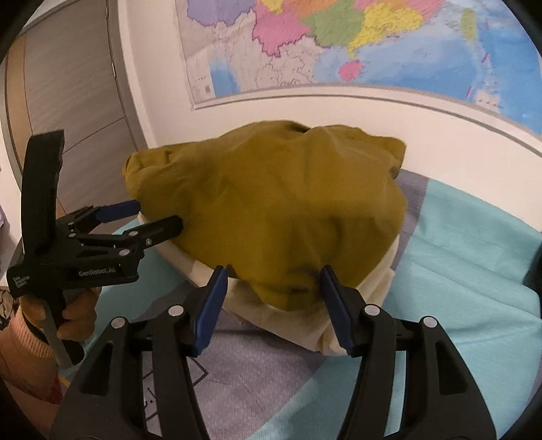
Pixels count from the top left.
Q: Guess how far the cream pillow at (287, 324) is from the lens. Tell me briefly.
A: It's roughly 123 mm from the lens.
Q: Verify: the spot at (98, 275) has smaller depth from the camera than the spot at (147, 296).
A: Yes.
Q: What's the straight distance from the spot at (321, 248) over to the spot at (124, 92)? Tell me briefly.
A: That's roughly 1289 mm.
Q: Looking at this photo, what's the depth of the spot at (211, 392)? Tell me briefly.
A: That's 117 mm.
Q: How much distance separates the camera from the spot at (321, 248)? Tell me briefly.
A: Depth: 111 mm.
Q: Camera distance of the spot at (124, 92)? Tell me briefly.
A: The depth is 751 mm.
Q: In this picture, how far from the camera is the spot at (383, 96)? Tell me briefly.
A: 184 mm.
Q: Along the viewing direction, how far away is the spot at (396, 144)? Tell me briefly.
A: About 199 mm from the camera.
